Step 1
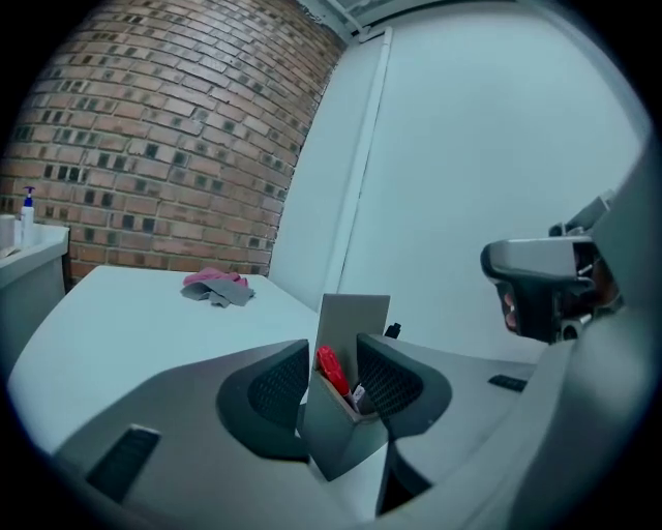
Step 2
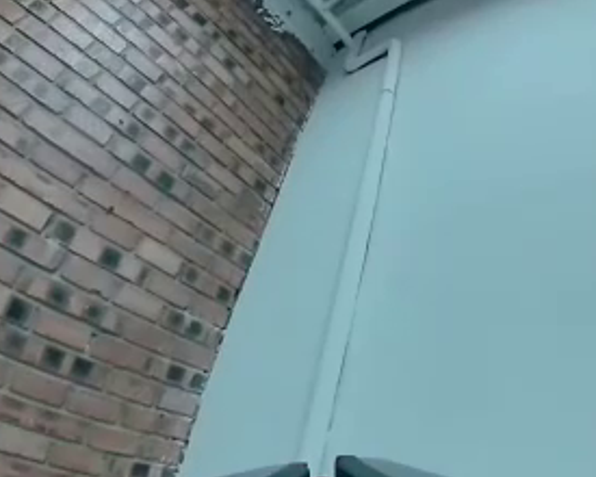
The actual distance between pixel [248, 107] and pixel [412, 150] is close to 59.5 cm.
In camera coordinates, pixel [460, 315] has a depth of 45.8 cm.
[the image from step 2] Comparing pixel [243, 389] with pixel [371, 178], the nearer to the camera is pixel [243, 389].
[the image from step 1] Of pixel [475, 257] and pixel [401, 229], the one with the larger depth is pixel [401, 229].
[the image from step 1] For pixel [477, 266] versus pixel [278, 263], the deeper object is pixel [278, 263].
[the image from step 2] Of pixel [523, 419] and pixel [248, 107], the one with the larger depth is pixel [248, 107].
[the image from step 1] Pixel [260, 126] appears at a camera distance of 50.0 cm.
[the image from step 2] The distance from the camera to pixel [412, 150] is 77.8 cm.
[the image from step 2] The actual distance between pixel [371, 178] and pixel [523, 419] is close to 60.4 cm.
